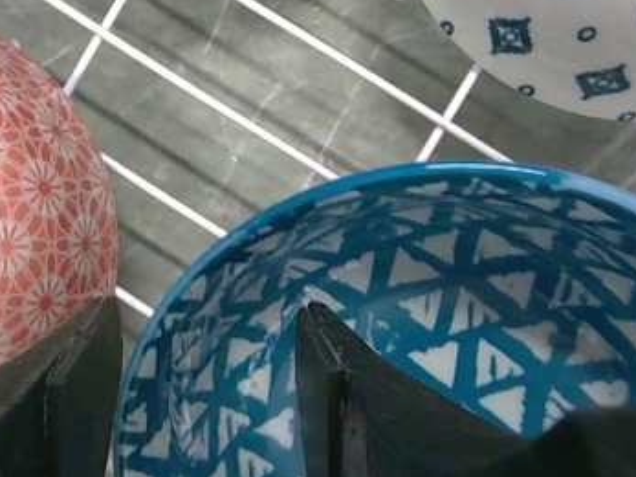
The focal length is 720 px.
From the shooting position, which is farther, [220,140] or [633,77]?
[220,140]

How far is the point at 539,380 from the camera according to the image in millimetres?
164

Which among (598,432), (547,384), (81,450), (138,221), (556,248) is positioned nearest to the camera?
(598,432)

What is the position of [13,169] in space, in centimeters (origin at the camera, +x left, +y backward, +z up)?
(6.1, -13.9, 1.4)

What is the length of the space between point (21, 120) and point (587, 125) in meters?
0.165

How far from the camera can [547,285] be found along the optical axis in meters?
0.152

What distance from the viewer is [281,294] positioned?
0.505 ft

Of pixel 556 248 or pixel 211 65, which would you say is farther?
pixel 211 65

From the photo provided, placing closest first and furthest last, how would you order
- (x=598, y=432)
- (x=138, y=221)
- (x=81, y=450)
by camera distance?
(x=598, y=432) < (x=81, y=450) < (x=138, y=221)

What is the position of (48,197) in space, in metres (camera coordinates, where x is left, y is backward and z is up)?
(0.056, -0.146, 0.009)

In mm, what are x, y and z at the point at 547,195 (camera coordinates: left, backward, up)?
(-35, -116, 7)

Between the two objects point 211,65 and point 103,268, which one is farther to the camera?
point 211,65

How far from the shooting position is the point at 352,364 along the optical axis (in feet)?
0.355

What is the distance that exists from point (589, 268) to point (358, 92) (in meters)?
0.103

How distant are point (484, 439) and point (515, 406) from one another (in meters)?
0.091

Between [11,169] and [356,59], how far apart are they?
0.118 metres

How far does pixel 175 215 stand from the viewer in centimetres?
22.0

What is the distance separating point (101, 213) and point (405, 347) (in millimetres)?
77

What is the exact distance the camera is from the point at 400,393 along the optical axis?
0.318 ft

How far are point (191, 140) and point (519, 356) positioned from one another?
115 millimetres

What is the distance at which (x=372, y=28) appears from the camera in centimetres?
22.2

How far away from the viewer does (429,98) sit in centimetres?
22.4

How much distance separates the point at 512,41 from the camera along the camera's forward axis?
0.531ft
